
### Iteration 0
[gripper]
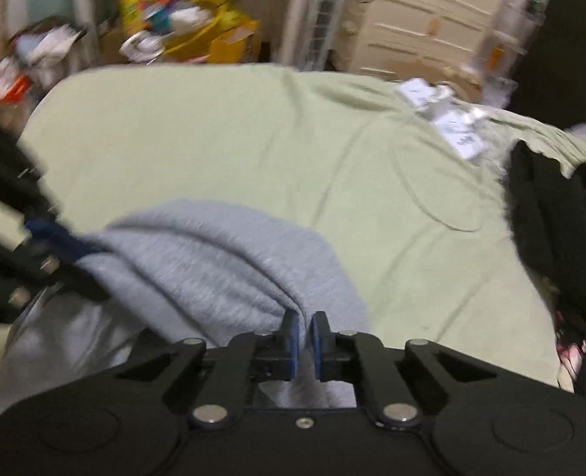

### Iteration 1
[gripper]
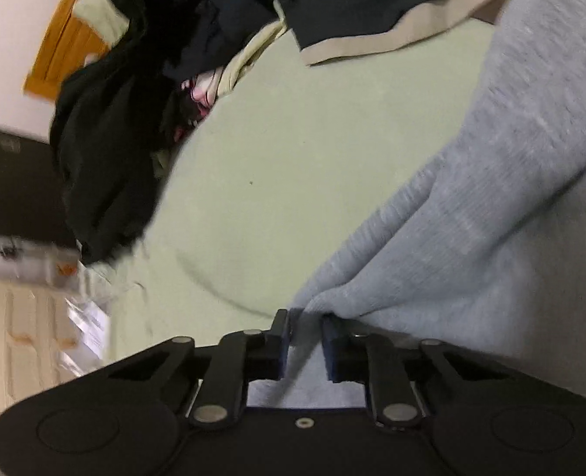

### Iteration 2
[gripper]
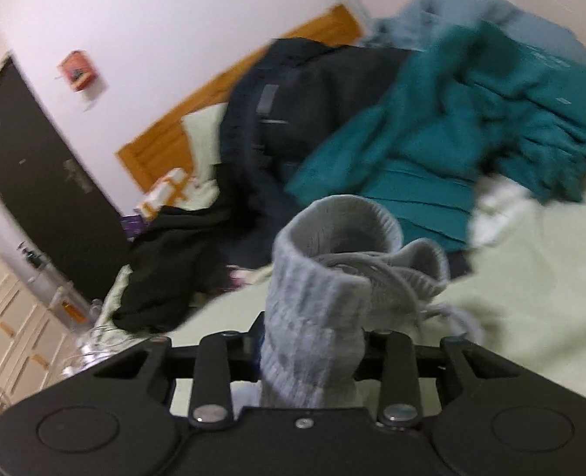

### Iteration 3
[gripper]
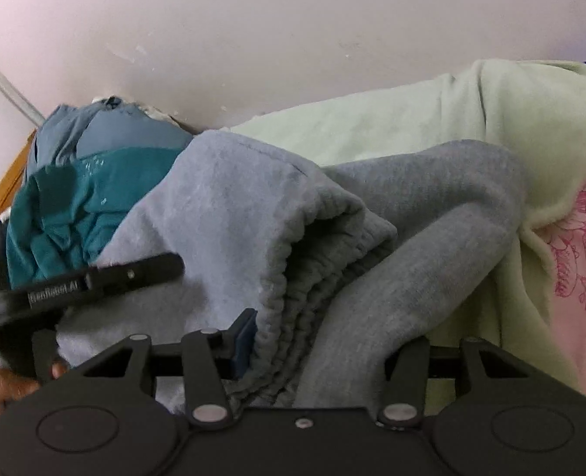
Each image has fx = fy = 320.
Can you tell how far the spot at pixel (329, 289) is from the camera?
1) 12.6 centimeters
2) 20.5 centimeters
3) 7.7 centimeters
1
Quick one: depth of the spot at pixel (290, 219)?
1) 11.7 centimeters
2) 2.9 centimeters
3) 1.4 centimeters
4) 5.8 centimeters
1
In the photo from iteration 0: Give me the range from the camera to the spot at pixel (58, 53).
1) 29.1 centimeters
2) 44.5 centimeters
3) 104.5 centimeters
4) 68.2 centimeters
4
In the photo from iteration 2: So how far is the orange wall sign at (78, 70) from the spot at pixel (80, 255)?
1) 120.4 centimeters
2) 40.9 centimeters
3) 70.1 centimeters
1
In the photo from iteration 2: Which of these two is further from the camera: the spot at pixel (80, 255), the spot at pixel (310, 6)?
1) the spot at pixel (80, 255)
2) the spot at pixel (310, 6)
1
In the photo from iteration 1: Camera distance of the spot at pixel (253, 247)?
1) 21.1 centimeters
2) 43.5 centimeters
1
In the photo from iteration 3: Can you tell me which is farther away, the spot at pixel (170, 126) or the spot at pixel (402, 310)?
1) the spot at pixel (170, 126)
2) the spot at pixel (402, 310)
1
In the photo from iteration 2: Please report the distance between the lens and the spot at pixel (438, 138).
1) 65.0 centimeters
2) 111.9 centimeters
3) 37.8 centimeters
3
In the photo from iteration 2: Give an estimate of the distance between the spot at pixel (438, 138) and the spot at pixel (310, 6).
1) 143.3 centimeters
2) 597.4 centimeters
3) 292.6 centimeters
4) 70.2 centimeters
1
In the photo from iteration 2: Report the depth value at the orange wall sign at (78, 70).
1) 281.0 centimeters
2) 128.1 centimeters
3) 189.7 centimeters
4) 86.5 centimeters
2
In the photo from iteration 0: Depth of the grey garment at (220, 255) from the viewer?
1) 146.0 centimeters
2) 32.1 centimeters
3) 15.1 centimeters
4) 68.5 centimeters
3
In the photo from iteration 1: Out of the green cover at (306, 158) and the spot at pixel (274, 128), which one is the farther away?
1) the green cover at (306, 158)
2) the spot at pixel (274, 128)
2
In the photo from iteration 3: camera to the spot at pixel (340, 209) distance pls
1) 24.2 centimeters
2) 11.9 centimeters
2
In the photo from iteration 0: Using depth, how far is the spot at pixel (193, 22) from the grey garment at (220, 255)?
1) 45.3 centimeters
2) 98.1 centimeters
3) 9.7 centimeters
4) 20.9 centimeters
2
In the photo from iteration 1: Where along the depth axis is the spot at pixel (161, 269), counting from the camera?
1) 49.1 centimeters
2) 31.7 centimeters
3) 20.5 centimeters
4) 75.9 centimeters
2
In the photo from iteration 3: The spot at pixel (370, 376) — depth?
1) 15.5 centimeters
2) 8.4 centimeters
2
